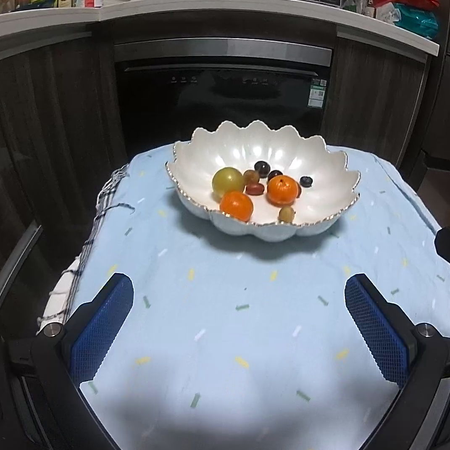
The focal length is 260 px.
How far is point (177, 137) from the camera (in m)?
0.719
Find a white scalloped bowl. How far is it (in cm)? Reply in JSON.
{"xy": [326, 164], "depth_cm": 42.1}
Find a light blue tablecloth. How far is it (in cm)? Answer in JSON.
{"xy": [242, 316], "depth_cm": 24.6}
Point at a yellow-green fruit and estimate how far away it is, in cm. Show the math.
Location: (227, 181)
Endpoints: (212, 185), (242, 177)
Size in the image = √((242 − 212)² + (185 − 177)²) = 31 px
True size ≈ 4.5 cm
Depth = focal length × true size / size in the image = 260 × 4.5 / 31 = 37.7 cm
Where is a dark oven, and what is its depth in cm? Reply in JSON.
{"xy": [221, 93], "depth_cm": 63.7}
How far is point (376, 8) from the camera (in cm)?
57.8
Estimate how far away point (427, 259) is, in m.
0.299
